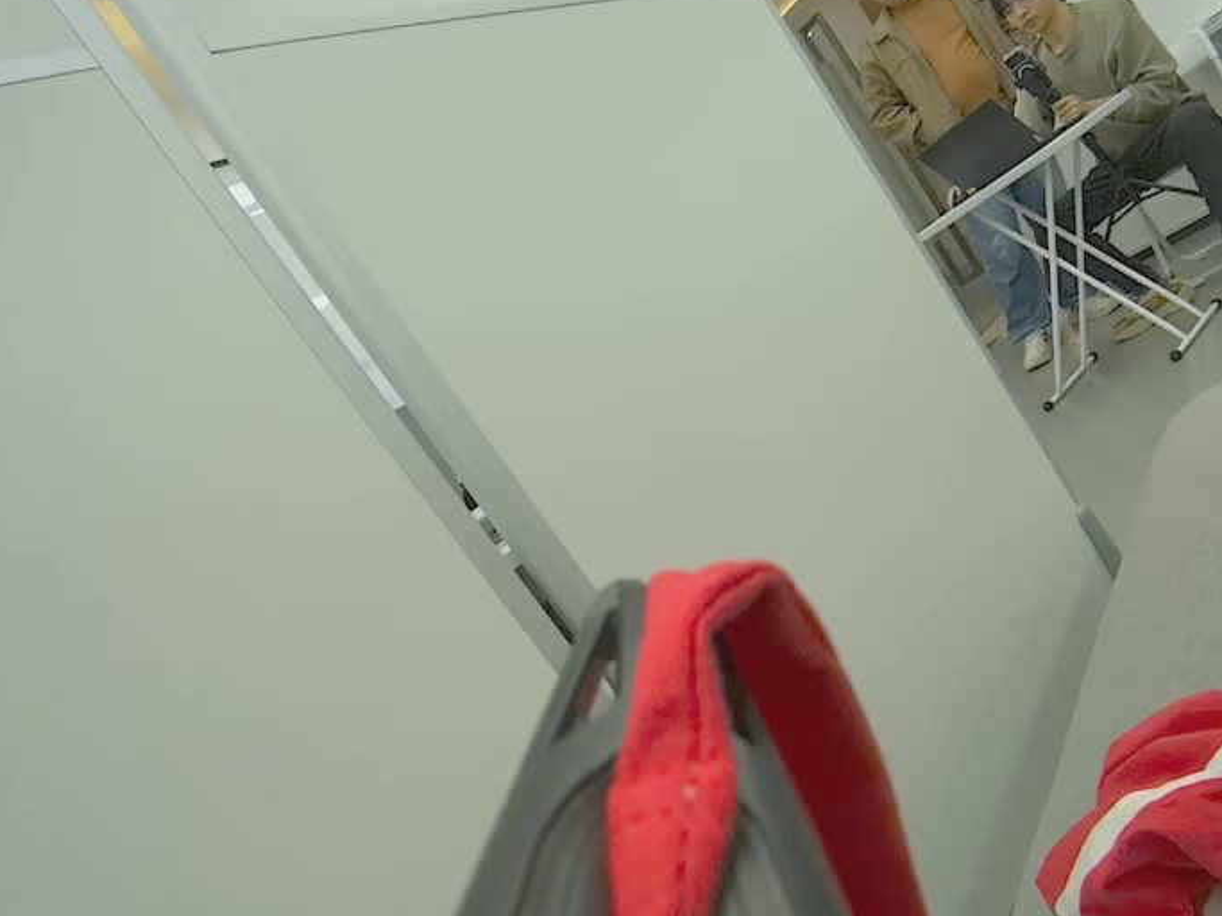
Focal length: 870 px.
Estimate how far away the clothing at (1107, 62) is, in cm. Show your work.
Actual span: about 43.5 cm
Endpoints: (1072, 14), (1154, 124)
Span in pixels = sqrt((1154 - 1072)^2 + (124 - 14)^2) = 137 px
Depth = focal length * actual span / span in pixels = 870 * 43.5 / 137 = 276.2 cm
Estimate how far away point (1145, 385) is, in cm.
249.7
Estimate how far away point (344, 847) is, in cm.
57.8
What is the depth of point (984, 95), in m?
2.965
